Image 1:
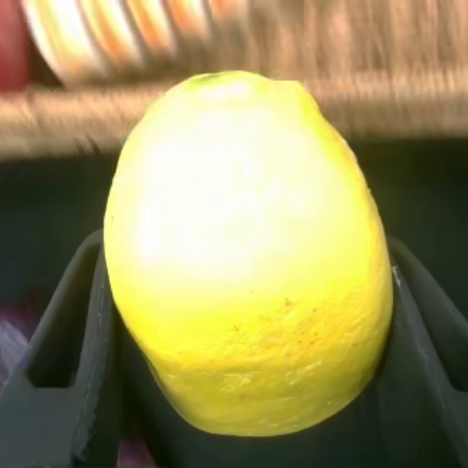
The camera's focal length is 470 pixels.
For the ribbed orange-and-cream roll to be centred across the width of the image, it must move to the right.
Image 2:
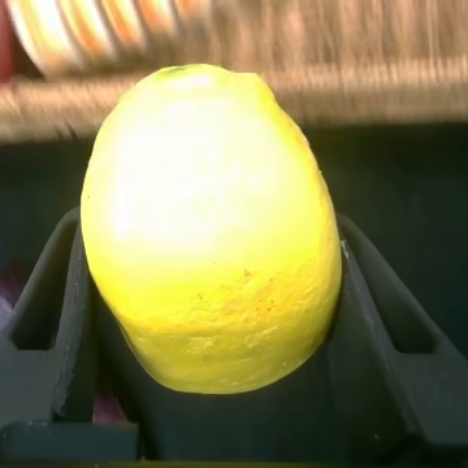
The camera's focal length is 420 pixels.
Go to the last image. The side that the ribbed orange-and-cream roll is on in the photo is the left.
